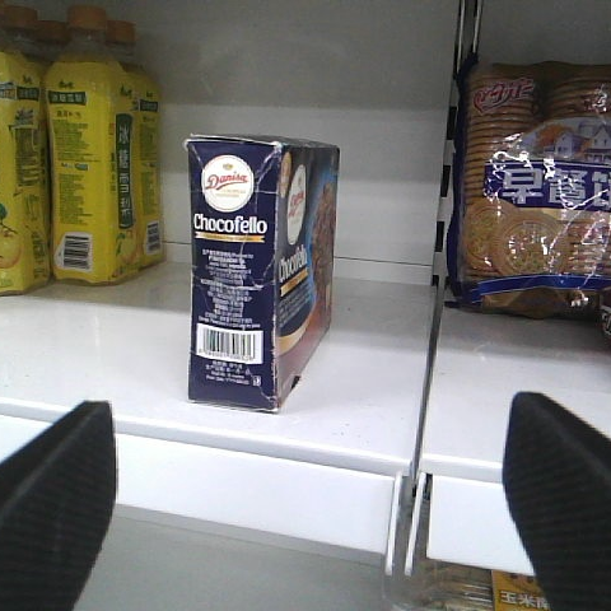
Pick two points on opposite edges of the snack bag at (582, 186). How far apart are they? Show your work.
Physical size ≈ 17.9 cm
Edge pixels: (582, 66), (582, 316)
Size in the image = 316 - 66 = 250 px
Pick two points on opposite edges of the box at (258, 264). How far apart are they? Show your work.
Physical size ≈ 12.0 cm
Edge pixels: (254, 408), (263, 136)
Size in the image = √((263 - 254)² + (408 - 136)²) = 272 px
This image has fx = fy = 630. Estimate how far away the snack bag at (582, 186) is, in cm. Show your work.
Depth = focal length × physical size / size in the image = 630 × 17.9 / 250 = 45.1 cm
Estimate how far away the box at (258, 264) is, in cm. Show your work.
Depth = focal length × physical size / size in the image = 630 × 12.0 / 272 = 27.8 cm
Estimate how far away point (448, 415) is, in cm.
28.1
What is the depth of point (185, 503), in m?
0.267
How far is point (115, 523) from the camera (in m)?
0.690
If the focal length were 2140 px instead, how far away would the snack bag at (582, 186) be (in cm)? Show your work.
Depth = focal length × physical size / size in the image = 2140 × 17.9 / 250 = 153.2 cm
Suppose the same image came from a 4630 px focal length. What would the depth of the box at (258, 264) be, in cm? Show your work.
Depth = focal length × physical size / size in the image = 4630 × 12.0 / 272 = 204.3 cm
